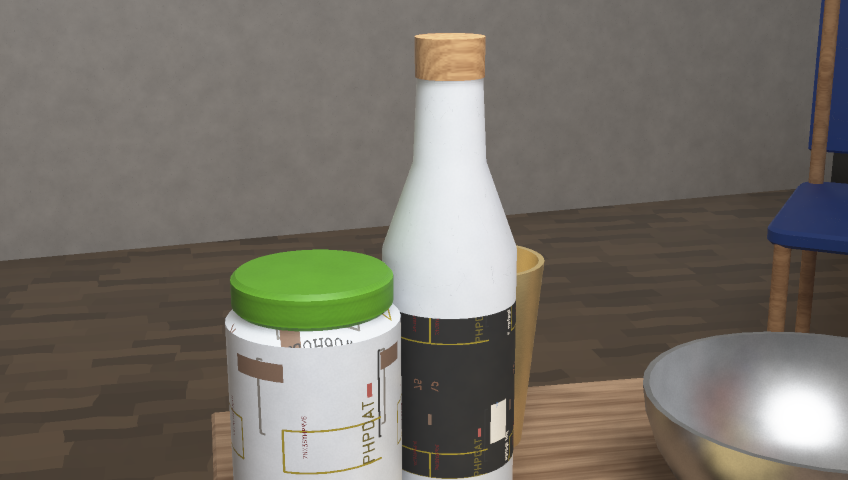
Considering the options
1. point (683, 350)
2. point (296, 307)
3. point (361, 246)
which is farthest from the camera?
point (361, 246)

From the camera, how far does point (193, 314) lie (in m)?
2.85

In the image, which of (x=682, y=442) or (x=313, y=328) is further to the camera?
(x=682, y=442)

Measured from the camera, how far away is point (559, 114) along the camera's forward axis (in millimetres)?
3789

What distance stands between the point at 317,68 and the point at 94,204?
78.7 centimetres

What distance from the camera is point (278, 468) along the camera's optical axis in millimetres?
452

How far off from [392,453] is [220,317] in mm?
2415

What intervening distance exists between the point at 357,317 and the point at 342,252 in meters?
0.06

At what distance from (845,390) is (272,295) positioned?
1.073 feet

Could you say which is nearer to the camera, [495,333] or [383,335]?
[383,335]

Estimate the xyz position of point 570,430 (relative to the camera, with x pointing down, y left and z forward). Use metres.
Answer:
(0.108, -0.083, 0.640)

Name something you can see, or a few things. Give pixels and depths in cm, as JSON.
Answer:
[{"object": "jar", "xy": [314, 368], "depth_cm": 43.8}]

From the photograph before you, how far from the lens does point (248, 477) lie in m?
0.46

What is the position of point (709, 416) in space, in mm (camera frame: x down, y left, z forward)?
(92, -149, 590)

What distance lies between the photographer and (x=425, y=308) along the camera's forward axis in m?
0.48

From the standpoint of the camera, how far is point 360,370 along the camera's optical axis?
0.45 metres

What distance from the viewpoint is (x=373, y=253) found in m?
3.38

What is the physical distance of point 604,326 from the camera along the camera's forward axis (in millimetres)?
2759
